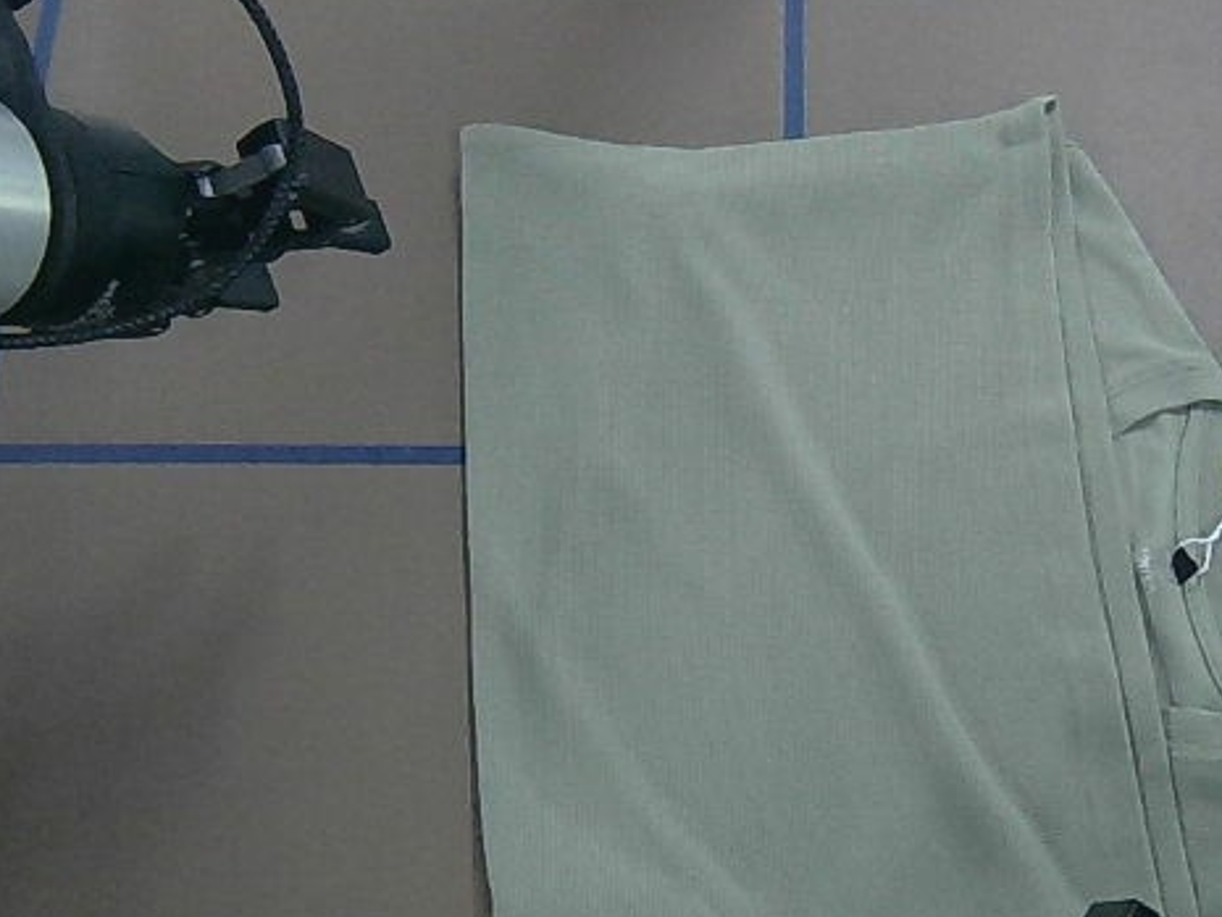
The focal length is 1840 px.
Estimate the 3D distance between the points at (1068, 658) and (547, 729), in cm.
24.1
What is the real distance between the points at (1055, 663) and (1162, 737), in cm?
6.0
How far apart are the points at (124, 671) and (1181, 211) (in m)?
0.57
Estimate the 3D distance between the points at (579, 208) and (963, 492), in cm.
24.3
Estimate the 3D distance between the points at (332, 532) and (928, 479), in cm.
28.9
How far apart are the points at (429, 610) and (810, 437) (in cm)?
20.0
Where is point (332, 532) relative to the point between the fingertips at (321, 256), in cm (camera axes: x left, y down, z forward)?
2.7, 10.7, 11.3
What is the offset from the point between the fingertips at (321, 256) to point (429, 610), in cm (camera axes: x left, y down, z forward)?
-2.5, 14.6, 9.3
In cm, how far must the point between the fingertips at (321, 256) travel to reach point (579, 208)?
18.5
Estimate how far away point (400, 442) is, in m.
0.90
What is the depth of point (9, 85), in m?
0.60
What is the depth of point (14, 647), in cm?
85.7
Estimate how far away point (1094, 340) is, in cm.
92.0
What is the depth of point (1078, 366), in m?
0.91
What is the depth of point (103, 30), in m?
0.98
